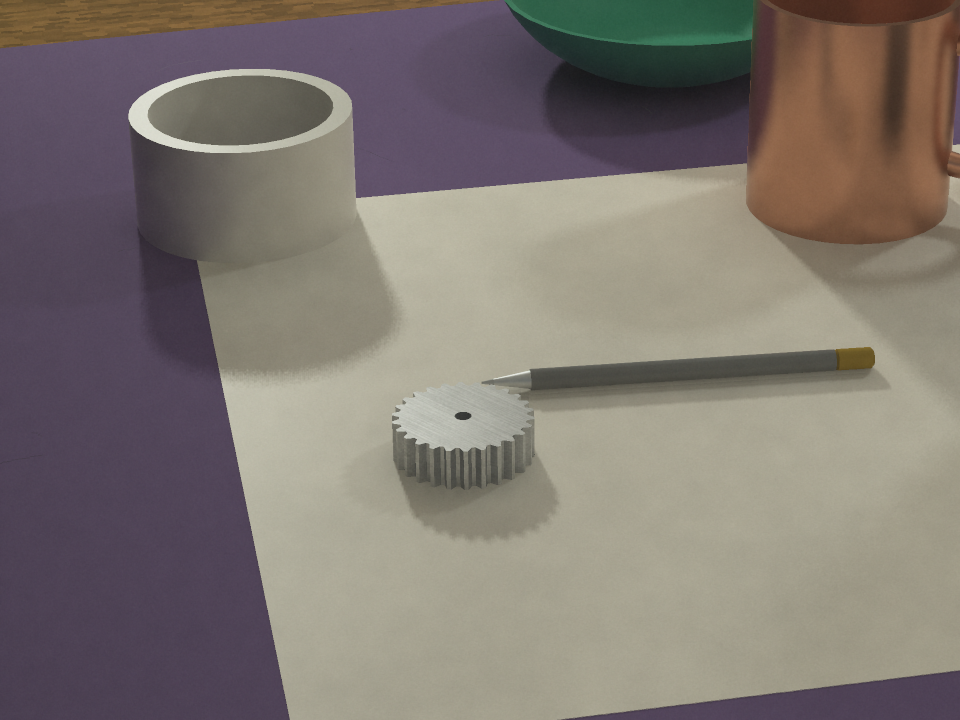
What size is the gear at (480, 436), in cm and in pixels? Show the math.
Actual size: about 4.8 cm
Edge pixels: (393, 436), (534, 436)
Apparent size = 534 - 393 = 141 px
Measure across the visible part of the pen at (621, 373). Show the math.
Actual size: about 14.4 cm
Edge pixels: (481, 382), (874, 357)
Apparent size = sqrt((874 - 481)^2 + (382 - 357)^2) = 394 px
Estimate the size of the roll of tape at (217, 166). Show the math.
Actual size: about 9.0 cm
Edge pixels: (133, 170), (354, 161)
Apparent size = sqrt((354 - 133)^2 + (170 - 161)^2) = 221 px
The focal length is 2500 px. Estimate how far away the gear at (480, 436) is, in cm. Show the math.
Depth = focal length * actual size / apparent size = 2500 * 4.8 / 141 = 85.1 cm
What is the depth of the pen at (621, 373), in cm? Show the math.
Depth = focal length * actual size / apparent size = 2500 * 14.4 / 394 = 91.4 cm
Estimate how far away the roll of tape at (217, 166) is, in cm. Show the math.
Depth = focal length * actual size / apparent size = 2500 * 9.0 / 221 = 101.8 cm
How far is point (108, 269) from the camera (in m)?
1.005
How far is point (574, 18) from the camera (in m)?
1.225
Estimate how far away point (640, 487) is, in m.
0.847
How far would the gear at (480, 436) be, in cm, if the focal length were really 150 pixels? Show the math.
Depth = focal length * actual size / apparent size = 150 * 4.8 / 141 = 5.1 cm
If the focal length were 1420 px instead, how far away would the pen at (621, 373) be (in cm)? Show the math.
Depth = focal length * actual size / apparent size = 1420 * 14.4 / 394 = 51.9 cm
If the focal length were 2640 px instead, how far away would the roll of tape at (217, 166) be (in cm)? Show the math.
Depth = focal length * actual size / apparent size = 2640 * 9.0 / 221 = 107.5 cm
